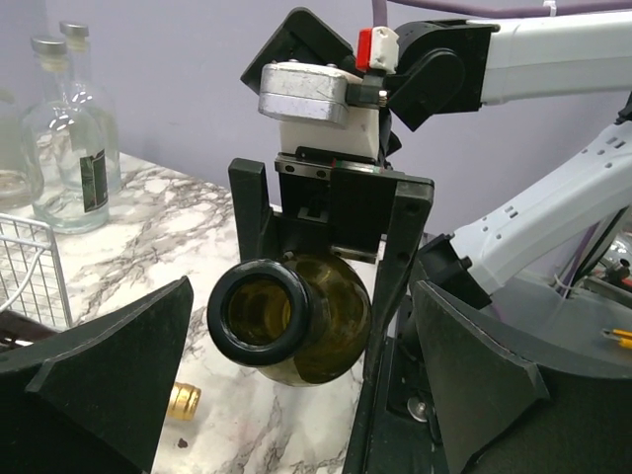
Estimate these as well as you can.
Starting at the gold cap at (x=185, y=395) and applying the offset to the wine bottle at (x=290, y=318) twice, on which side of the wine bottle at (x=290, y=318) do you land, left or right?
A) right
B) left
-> A)
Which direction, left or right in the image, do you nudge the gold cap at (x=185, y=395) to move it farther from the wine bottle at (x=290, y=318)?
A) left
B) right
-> A)
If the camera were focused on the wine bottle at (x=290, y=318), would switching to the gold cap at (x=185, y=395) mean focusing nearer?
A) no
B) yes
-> A)
